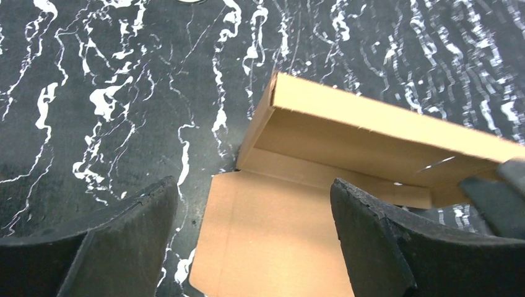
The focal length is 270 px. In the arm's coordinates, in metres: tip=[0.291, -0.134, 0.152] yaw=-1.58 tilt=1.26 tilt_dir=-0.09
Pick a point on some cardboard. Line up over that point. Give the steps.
Cardboard: at (327, 134)
Where the gripper would land: (221, 216)
Offset right in the image ~ 0.073 m
Offset up in the image ~ 0.057 m
Image right, in the arm's axes = (cos(yaw), sin(yaw)) = (cos(-1.58), sin(-1.58)) = (-0.009, -1.000)
Image up, in the arm's axes = (-sin(yaw), cos(yaw)) = (1.000, -0.009)
Move = offset right * image right + offset up * image up = 0.073 * (-0.009, -1.000) + 0.057 * (1.000, -0.009) = (0.056, -0.074) m
Goal = tip + move = (0.291, -0.134) + (0.056, -0.074) = (0.347, -0.208) m
Distance to move = sqrt(0.056**2 + (-0.074)**2) = 0.093 m
Lined up before the move (within 0.02 m)? 0.093 >= 0.02, so no
